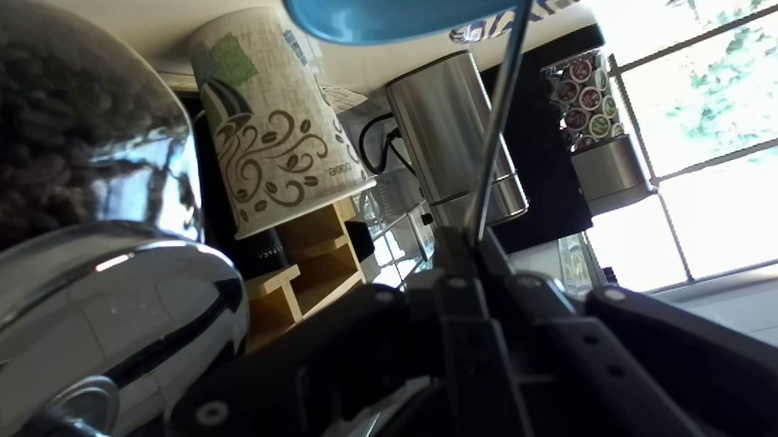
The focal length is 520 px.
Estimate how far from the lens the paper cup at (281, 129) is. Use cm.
27.1 cm
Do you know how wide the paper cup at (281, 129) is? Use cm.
6.7 cm
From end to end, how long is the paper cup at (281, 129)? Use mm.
113 mm
